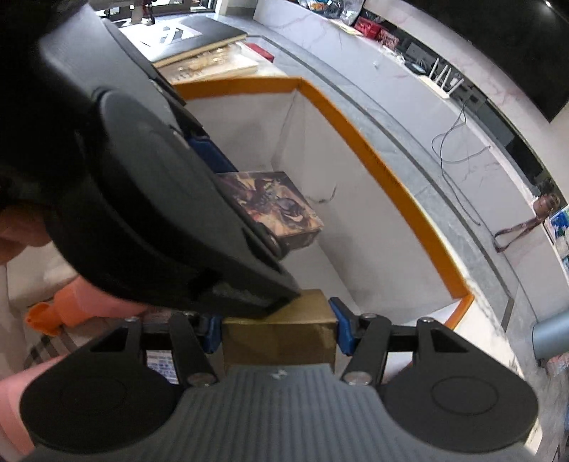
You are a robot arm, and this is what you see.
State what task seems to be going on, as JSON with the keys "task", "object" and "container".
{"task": "picking up or placing an item", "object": "gold-brown boxy item", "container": "white box with an orange-brown rim"}
Please tell me the depth of the surface at (451, 385) as seen from the camera.
47 mm
Let me know the depth of the point @ (281, 338).
110 mm
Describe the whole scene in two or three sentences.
A black gripper with blue inner pads reaches into an open white box or bin with an orange-brown rim, where a gold-brown boxy item sits between its jaws. Other items are in the container, including a small dark patterned box and some pink objects, one with an orange tip. Beyond it are a grey floor, a pale ledge with a cable and assorted items on it, and part of a dark screen.
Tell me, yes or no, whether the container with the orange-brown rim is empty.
No, it has items in it.
Depth of the orange cap @ (71, 306) from the viewer?
131 mm
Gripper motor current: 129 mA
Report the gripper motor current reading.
129 mA
